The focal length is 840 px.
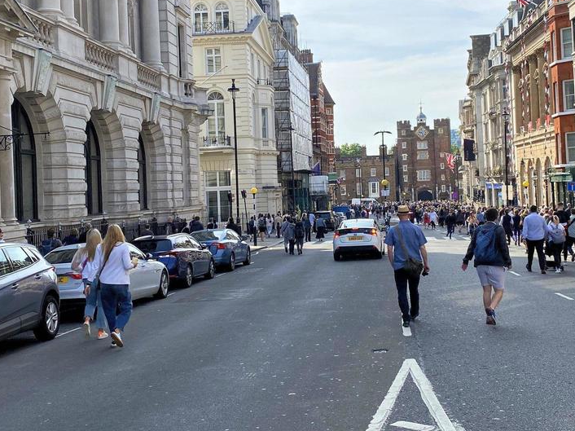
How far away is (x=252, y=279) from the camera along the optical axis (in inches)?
938

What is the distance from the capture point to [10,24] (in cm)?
2258

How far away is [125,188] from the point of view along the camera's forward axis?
35117 millimetres

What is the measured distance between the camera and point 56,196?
29.0 meters

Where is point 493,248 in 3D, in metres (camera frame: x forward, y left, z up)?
(12.42, -3.08, -0.50)

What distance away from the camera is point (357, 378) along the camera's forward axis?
9.09 meters

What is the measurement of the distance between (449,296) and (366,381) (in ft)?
27.1

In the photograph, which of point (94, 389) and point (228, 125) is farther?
point (228, 125)

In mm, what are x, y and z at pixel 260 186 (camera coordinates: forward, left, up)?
(68532, 2185, 2403)

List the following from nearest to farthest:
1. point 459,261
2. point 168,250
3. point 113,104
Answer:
1. point 168,250
2. point 459,261
3. point 113,104

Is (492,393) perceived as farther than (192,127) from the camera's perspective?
No

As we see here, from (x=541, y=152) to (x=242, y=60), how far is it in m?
24.2

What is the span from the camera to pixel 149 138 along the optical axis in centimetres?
4039

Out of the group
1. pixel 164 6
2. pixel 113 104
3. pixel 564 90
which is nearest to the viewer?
pixel 113 104

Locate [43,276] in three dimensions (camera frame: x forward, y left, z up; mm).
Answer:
(13627, 3827, -948)

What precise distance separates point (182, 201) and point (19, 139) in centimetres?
1581

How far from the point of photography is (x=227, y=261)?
1136 inches

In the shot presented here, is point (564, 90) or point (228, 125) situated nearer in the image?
point (564, 90)

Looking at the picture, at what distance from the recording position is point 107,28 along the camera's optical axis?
3383 centimetres

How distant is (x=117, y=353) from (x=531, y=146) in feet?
191

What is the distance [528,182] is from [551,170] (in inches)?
424

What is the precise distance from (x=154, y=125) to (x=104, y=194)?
574 cm

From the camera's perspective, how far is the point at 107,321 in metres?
12.5
